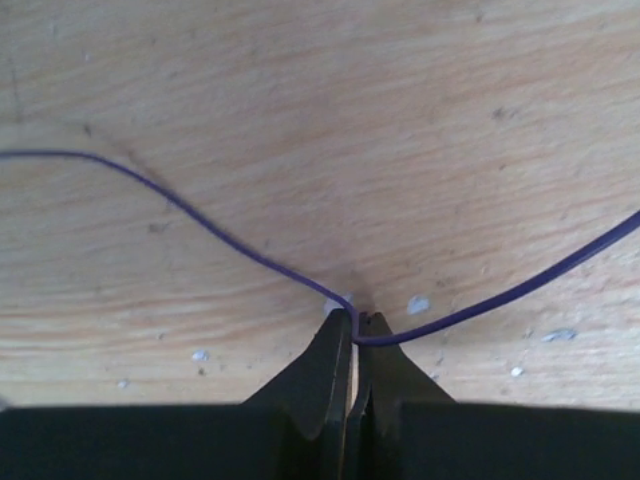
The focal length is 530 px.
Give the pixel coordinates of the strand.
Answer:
[194, 217]

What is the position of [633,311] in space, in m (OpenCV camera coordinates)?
(0.081, 0.018, 0.129)

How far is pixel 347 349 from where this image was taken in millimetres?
110

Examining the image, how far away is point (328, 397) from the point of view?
0.272 feet

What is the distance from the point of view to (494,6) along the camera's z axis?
4.66 inches

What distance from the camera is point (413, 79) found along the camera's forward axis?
0.421 feet

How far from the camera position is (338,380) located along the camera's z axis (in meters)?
0.09

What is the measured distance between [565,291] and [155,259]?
0.12 metres

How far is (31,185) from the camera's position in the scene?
17.3cm

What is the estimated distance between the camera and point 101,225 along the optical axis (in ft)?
0.56

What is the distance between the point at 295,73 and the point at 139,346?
0.348ft

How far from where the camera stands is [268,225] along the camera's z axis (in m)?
0.15

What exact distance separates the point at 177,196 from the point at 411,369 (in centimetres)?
9.3

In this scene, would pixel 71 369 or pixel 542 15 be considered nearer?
pixel 542 15

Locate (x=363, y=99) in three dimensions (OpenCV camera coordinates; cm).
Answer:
(1.1, -3.5, 13.3)

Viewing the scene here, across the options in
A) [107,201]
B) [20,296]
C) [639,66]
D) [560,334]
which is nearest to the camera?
[639,66]

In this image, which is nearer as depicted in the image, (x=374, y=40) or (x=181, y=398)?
(x=374, y=40)

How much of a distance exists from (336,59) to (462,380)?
95 millimetres
